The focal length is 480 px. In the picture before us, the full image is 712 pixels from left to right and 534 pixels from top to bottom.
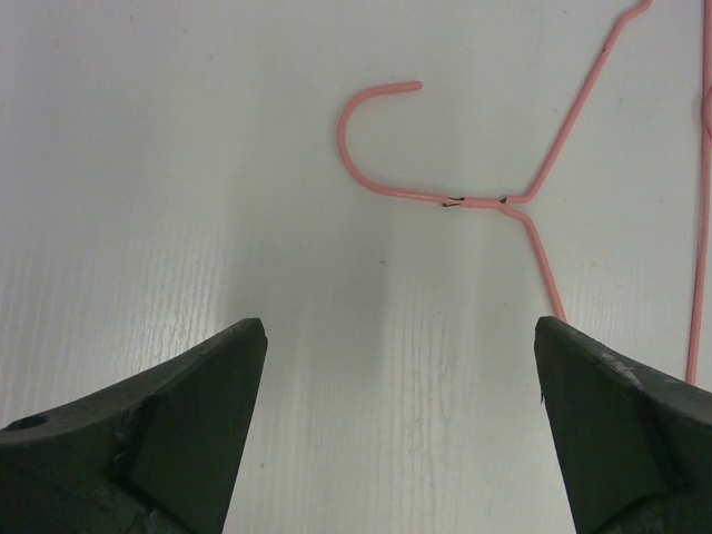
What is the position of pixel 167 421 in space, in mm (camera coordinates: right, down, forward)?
(-34, 28, 91)

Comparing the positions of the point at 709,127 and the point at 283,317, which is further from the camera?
the point at 709,127

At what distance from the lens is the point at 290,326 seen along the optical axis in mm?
224

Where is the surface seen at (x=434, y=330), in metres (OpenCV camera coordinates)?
(0.039, 0.032, 0.235)

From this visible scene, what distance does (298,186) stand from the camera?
8.98 inches

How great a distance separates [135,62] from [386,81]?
0.371ft

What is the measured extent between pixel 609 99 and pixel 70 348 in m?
0.29

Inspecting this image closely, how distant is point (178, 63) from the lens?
0.22 m

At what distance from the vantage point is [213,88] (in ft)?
0.74

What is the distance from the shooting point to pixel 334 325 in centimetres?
22.7

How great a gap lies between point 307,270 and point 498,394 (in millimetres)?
115

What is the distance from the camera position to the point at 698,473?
0.206 feet

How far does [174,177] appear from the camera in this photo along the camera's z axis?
0.722 ft

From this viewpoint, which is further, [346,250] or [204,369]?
[346,250]

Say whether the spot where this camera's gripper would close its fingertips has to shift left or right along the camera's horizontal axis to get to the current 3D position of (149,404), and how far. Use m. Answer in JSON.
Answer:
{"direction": "left", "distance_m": 0.049}

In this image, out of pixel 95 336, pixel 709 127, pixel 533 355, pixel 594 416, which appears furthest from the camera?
pixel 709 127

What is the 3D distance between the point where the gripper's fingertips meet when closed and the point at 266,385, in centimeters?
9.6

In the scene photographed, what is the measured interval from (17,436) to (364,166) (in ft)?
0.61

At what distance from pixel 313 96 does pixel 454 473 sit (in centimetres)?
19.6

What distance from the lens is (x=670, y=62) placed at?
26.6 cm

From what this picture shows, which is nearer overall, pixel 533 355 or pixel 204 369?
pixel 204 369

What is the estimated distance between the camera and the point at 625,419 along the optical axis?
0.275 feet

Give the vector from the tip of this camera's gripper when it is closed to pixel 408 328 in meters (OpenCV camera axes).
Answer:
(0.013, 0.011, 0.084)

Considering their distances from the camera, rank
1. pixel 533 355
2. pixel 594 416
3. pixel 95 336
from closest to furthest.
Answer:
pixel 594 416
pixel 95 336
pixel 533 355

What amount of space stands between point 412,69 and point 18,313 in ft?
0.67

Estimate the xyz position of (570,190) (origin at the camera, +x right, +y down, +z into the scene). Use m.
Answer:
(0.117, -0.042, 0.251)

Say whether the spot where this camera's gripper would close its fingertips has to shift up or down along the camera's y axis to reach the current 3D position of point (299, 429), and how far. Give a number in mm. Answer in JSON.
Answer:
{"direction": "down", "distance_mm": 56}
